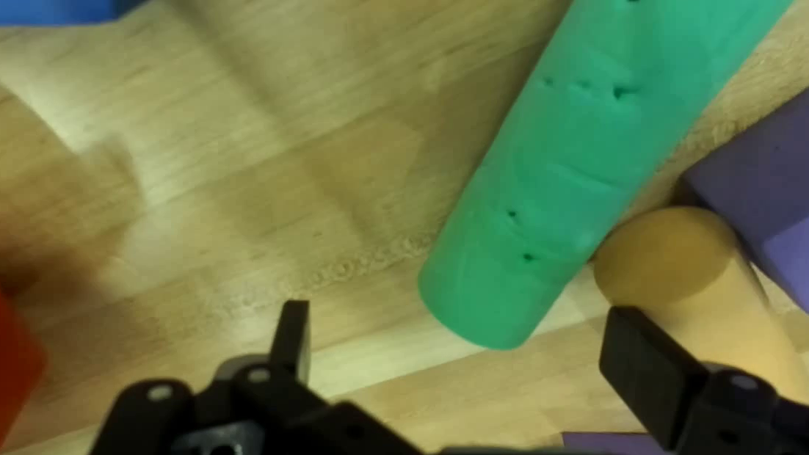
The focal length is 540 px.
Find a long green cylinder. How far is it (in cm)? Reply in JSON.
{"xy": [644, 57], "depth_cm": 10.6}
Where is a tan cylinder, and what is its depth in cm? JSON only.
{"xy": [673, 270], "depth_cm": 14.7}
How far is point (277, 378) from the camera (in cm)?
11.3
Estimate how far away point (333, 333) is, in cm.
19.9
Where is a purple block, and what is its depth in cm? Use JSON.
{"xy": [758, 180], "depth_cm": 13.7}
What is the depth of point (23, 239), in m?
0.174
